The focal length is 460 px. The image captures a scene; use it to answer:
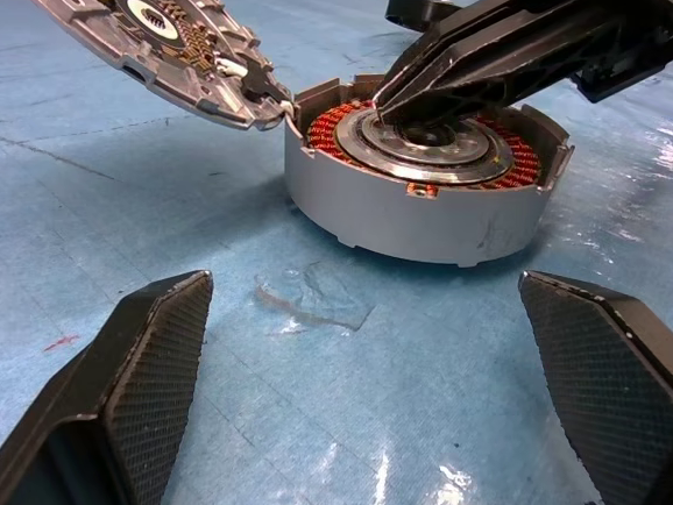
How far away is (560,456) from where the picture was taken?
0.097 metres

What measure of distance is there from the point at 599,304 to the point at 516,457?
0.130 feet

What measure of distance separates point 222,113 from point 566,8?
0.328ft

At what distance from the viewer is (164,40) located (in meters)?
0.120

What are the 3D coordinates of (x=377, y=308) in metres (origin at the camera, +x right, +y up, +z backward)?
(0.011, -0.016, -0.127)

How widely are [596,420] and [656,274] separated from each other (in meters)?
0.105

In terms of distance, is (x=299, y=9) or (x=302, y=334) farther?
(x=299, y=9)

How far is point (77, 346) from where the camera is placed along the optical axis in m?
0.104

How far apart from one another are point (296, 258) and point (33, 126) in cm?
13.5

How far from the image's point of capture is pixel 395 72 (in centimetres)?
14.6

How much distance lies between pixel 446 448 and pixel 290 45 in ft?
1.030

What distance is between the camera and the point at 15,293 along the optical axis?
0.114m

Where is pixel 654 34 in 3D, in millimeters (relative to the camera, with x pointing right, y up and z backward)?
(91, 63, -130)

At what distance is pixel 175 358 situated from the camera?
0.083 meters

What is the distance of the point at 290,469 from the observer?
0.089 meters

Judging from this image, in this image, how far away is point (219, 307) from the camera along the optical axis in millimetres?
120

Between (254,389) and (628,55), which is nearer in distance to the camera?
(254,389)

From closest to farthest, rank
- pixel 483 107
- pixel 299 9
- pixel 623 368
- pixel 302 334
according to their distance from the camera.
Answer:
pixel 623 368
pixel 302 334
pixel 483 107
pixel 299 9

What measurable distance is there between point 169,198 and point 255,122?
5.0cm

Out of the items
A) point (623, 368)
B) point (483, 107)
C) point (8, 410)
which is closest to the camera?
point (623, 368)

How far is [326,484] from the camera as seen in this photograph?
0.088m

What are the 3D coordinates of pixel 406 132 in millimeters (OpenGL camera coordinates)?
(22, 38, -146)
